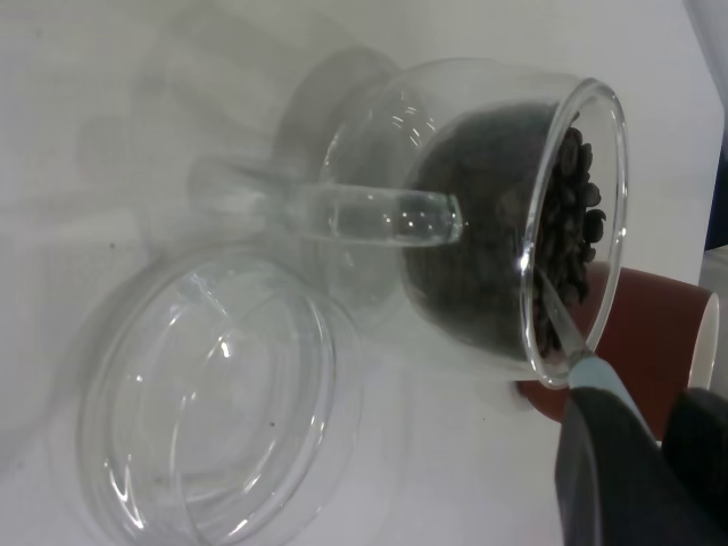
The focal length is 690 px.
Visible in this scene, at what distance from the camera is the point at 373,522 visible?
285 millimetres

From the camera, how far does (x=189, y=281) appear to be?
0.185 metres

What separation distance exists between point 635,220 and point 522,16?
270 millimetres

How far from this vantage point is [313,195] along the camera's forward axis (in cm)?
21.7

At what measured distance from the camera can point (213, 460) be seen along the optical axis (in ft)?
0.663

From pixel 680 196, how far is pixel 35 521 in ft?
2.120

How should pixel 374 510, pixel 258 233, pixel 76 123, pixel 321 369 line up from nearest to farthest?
pixel 76 123, pixel 258 233, pixel 321 369, pixel 374 510

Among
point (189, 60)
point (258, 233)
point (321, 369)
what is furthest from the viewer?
point (321, 369)

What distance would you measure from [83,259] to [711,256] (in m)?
0.900

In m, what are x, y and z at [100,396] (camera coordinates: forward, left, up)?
(0.167, 0.065, -0.028)

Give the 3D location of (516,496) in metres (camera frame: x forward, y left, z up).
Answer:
(0.418, -0.086, -0.128)

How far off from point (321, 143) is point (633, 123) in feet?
1.167

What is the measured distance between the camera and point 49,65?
145 mm

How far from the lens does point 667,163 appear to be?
603 millimetres

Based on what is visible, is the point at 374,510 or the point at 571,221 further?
the point at 374,510

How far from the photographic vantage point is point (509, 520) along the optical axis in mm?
413

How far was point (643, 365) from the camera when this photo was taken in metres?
0.337

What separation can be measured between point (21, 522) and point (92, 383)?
0.033 m

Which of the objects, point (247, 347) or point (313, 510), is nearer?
point (247, 347)

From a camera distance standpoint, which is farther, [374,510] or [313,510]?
[374,510]

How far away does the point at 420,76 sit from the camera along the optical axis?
261mm

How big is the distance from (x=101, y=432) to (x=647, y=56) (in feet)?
1.552

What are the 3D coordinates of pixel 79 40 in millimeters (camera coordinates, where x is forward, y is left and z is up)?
(150, 62, 51)
